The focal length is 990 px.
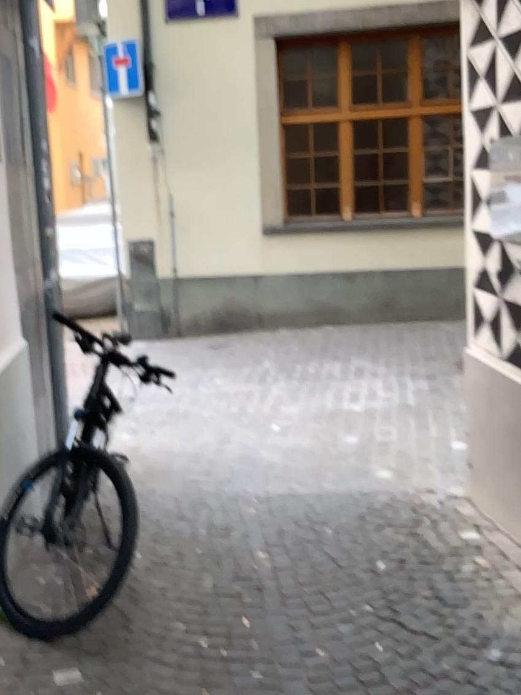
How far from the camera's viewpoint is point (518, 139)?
12.6 feet

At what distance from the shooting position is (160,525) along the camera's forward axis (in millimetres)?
4580

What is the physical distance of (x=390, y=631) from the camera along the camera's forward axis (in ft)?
11.4

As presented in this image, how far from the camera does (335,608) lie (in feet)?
12.1

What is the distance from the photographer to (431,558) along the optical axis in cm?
410

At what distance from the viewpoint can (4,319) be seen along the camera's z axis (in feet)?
14.5

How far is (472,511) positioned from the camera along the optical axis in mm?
4587

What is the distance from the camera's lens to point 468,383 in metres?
4.52

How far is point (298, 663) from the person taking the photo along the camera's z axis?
326cm
